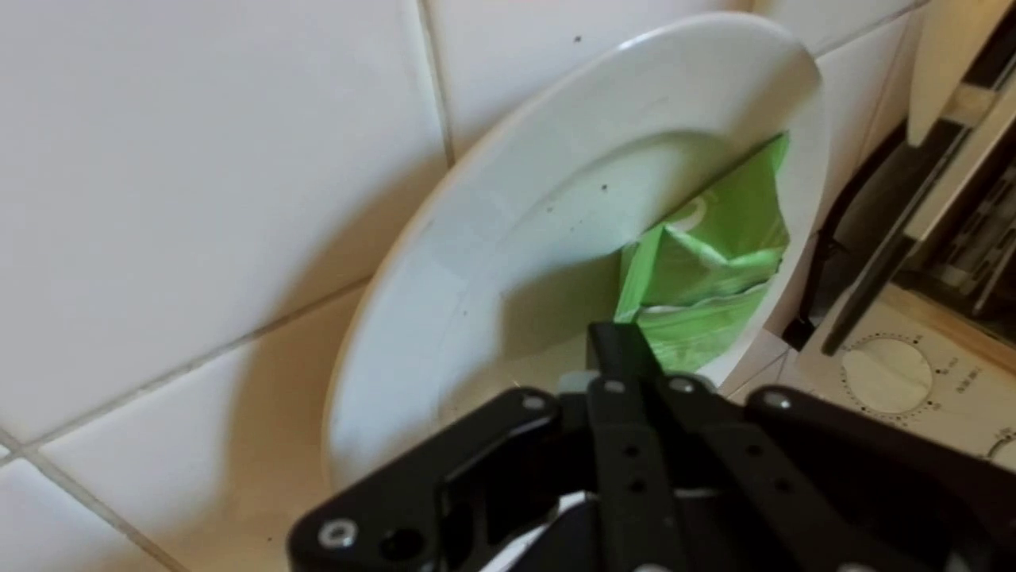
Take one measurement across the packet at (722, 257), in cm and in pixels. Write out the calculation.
Real size ≈ 4.6 cm
Endpoints: (683, 204), (757, 306)
Apparent size = √((757 − 683)² + (306 − 204)²) = 126 px
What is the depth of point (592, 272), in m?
0.196
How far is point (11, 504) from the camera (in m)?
0.129
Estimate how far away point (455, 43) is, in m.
0.129
